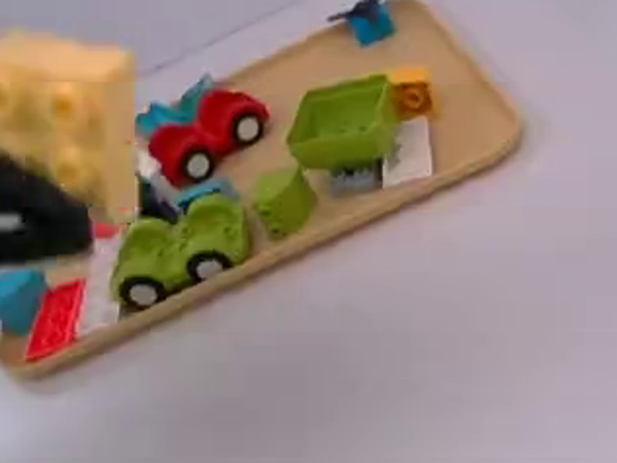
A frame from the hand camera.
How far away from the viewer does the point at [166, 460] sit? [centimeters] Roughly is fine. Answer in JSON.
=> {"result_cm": 41}
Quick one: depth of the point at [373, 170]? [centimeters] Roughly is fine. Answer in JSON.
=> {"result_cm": 50}
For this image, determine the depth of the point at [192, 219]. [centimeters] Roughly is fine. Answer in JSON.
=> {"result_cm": 51}
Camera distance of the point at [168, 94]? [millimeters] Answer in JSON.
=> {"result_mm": 754}
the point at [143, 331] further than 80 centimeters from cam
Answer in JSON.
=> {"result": false}
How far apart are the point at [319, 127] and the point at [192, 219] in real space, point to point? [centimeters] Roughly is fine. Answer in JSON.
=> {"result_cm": 11}
